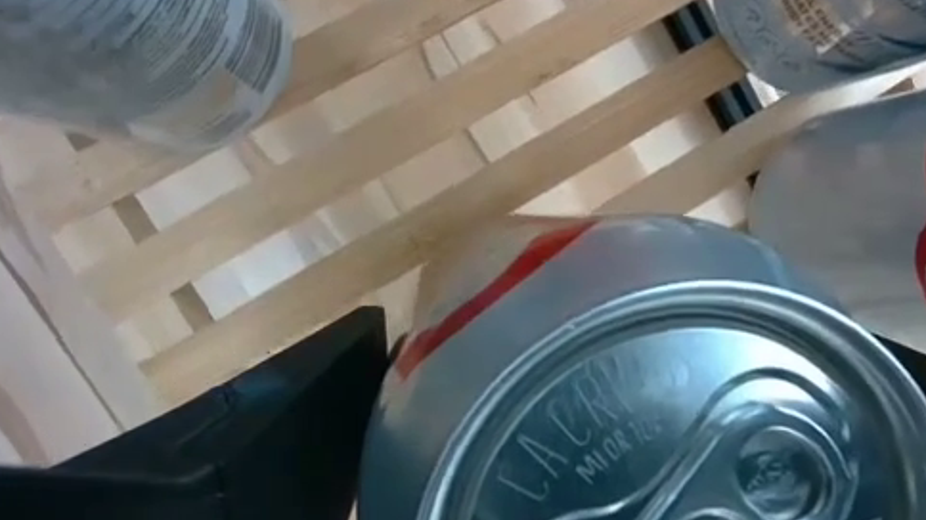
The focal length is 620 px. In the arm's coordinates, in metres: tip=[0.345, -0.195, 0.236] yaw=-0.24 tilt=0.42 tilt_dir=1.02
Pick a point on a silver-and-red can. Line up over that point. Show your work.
Silver-and-red can: at (670, 440)
Spot straight below the gripper: (601, 339)
Error right in the picture ≈ -0.003 m
Error up in the picture ≈ -0.005 m
Picture right, in the arm's axes = (cos(yaw), sin(yaw)) = (cos(-0.24), sin(-0.24)) = (0.971, -0.238)
Picture up, in the arm's axes = (-sin(yaw), cos(yaw)) = (0.238, 0.971)
Move = error right × picture right + error up × picture up = -0.003 × (0.971, -0.238) + (-0.005) × (0.238, 0.971) = (-0.004, -0.004) m
Target = tip + move = (0.345, -0.195) + (-0.004, -0.004) = (0.341, -0.199) m
Length of the move = √((-0.004)² + (-0.004)²) = 0.006 m
Lined up already (within 0.02 m)? 0.006 < 0.02, so yes
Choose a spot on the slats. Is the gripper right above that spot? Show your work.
Slats: at (412, 144)
Spot straight below the gripper: (601, 339)
Error right in the picture ≈ -0.038 m
Error up in the picture ≈ 0.044 m
Picture right, in the arm's axes = (cos(yaw), sin(yaw)) = (cos(-0.24), sin(-0.24)) = (0.971, -0.238)
Picture up, in the arm's axes = (-sin(yaw), cos(yaw)) = (0.238, 0.971)
Move = error right × picture right + error up × picture up = -0.038 × (0.971, -0.238) + 0.044 × (0.238, 0.971) = (-0.026, 0.052) m
Target = tip + move = (0.345, -0.195) + (-0.026, 0.052) = (0.319, -0.143) m
Length of the move = √((-0.026)² + 0.052²) = 0.058 m
Lined up (within 0.02 m)? 0.058 ≥ 0.02, so no
